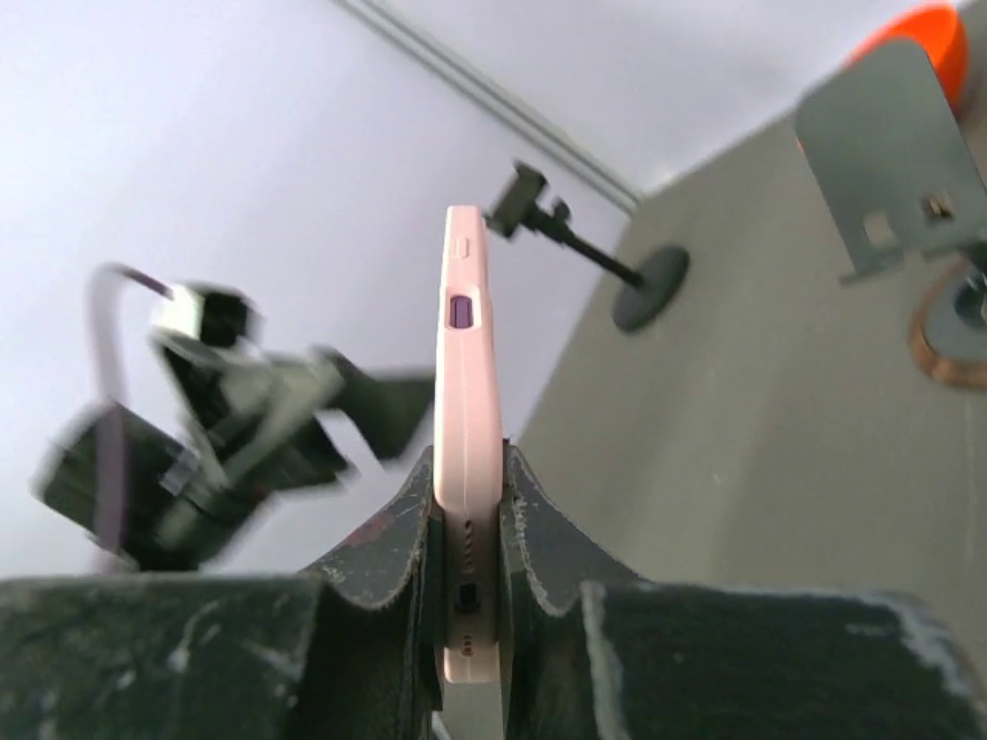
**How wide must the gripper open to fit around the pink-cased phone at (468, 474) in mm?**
12 mm.

